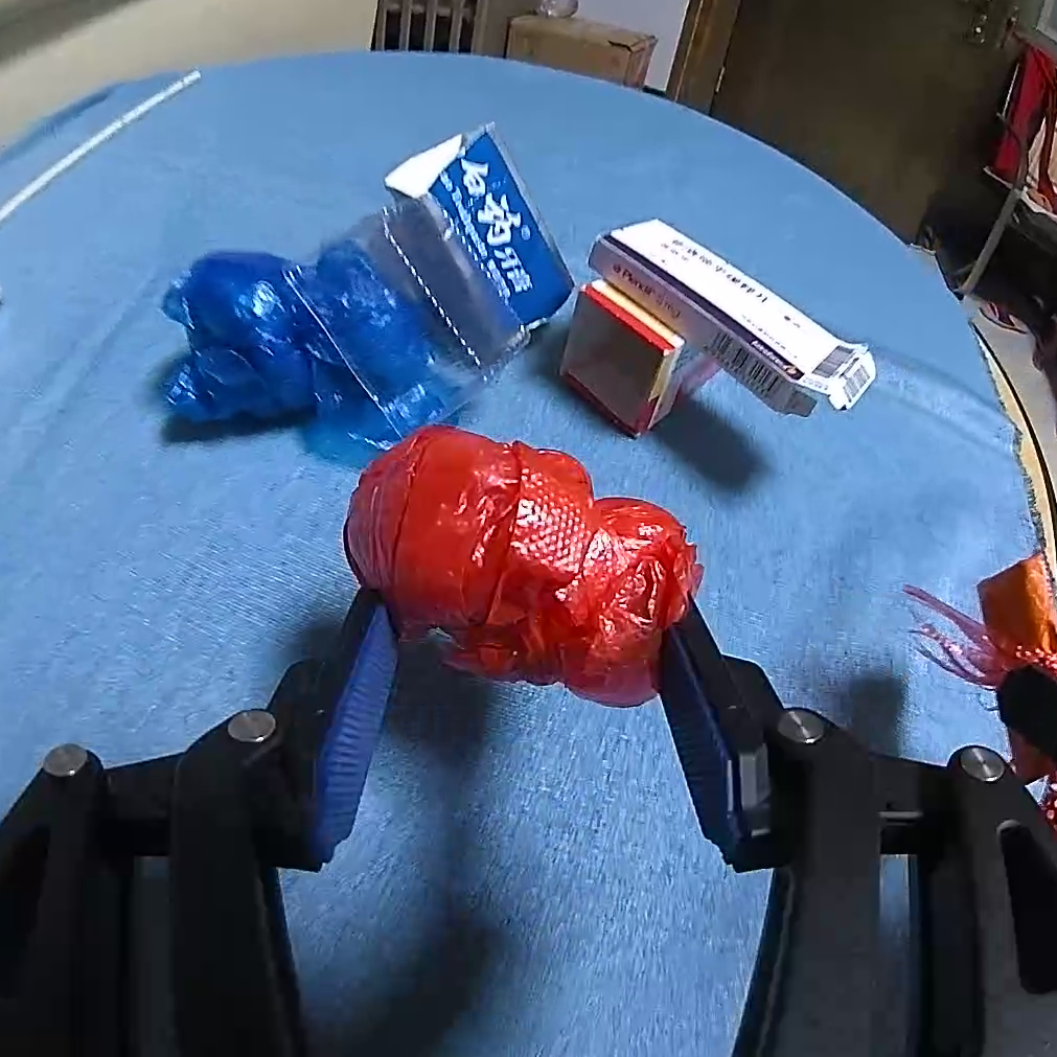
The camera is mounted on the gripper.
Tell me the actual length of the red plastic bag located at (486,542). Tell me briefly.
Estimated 6.2cm.

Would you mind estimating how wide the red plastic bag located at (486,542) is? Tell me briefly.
Around 4.3cm across.

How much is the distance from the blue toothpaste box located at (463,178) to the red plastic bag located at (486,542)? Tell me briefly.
My estimate is 18.7cm.

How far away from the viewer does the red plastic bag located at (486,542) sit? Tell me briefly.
Somewhere near 10.5cm.

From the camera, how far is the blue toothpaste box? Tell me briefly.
Somewhere near 24.5cm.

